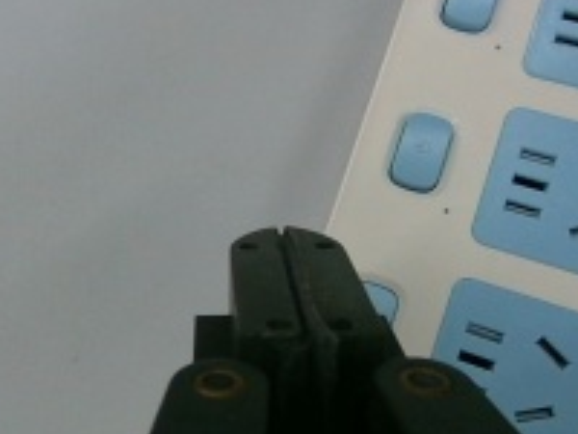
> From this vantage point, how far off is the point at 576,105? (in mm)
152 mm
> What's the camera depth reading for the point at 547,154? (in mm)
150 mm
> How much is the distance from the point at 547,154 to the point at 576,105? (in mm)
14 mm
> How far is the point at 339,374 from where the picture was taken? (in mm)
80 mm
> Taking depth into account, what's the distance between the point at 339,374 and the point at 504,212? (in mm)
83 mm
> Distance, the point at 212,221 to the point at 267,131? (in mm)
32 mm
